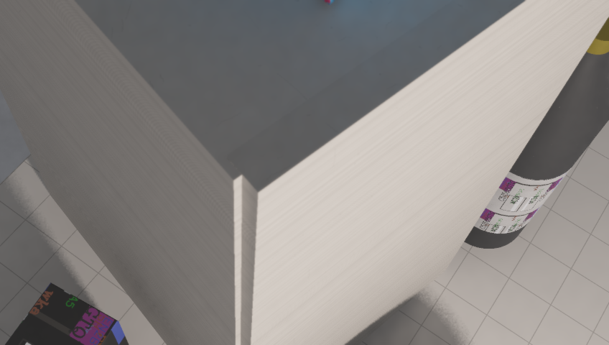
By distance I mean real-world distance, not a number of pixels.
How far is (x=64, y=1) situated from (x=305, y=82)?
10.3 centimetres

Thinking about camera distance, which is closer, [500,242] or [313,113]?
[313,113]

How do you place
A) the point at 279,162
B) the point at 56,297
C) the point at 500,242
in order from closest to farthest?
the point at 279,162 → the point at 56,297 → the point at 500,242

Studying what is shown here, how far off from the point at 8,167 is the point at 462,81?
5.246 feet

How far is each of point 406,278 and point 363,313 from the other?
4.9 centimetres

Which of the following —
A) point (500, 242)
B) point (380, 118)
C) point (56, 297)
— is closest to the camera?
point (380, 118)

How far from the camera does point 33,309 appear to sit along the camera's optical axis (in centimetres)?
60.1

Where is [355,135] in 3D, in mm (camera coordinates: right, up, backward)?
(19, 14, -299)

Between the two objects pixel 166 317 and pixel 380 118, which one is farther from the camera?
pixel 166 317

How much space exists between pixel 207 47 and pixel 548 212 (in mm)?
625

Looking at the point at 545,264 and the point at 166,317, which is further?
the point at 545,264

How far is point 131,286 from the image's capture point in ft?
2.321

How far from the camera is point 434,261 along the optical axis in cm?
70.1

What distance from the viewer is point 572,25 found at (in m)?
0.405

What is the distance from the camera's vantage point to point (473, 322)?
0.783 meters

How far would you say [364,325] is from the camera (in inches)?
27.45

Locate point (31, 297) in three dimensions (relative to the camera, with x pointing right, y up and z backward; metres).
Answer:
(-0.259, -0.119, -0.762)

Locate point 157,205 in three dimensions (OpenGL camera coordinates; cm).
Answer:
(-7.4, -1.6, -40.4)

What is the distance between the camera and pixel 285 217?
0.314 meters

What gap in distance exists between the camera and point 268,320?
42.7cm

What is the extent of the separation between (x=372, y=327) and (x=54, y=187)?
0.319 meters

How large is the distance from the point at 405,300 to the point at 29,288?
35.8cm

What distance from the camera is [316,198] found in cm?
32.3
